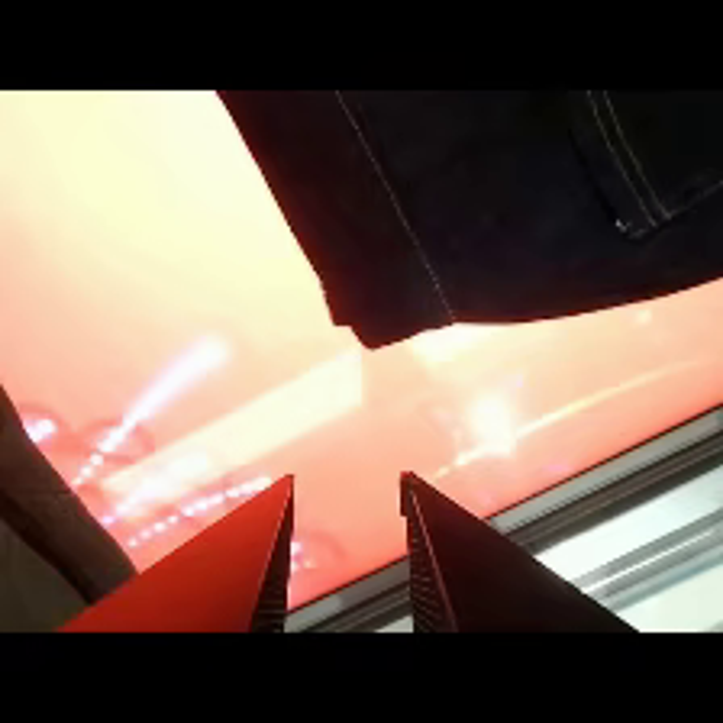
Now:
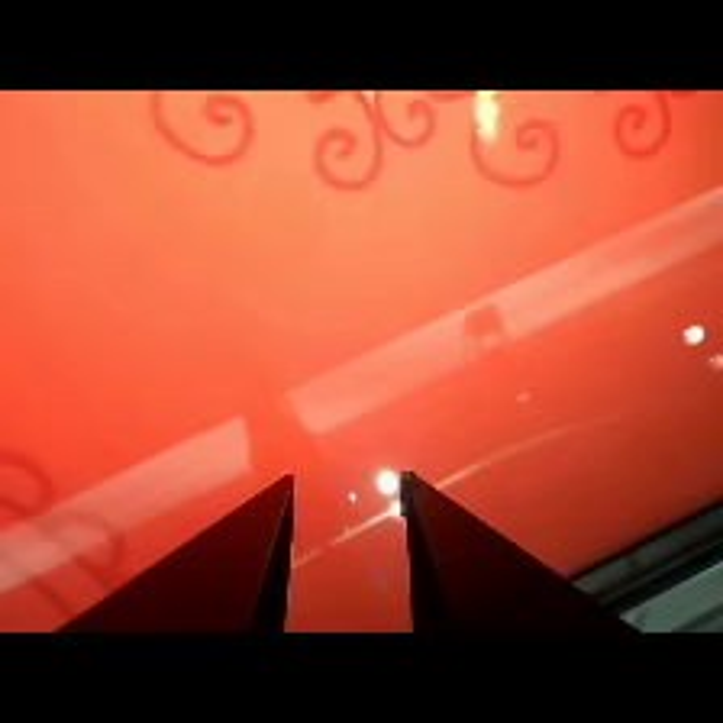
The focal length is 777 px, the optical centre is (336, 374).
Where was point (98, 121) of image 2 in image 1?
out of view
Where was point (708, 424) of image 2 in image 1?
out of view
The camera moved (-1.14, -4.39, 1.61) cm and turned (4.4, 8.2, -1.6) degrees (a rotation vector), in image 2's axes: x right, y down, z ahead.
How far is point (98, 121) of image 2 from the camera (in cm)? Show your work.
Match in image 1: out of view, so can't triangulate
Depth by eye ≈ 26.8 cm
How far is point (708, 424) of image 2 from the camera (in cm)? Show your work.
Match in image 1: out of view, so can't triangulate
Depth by eye ≈ 35.9 cm
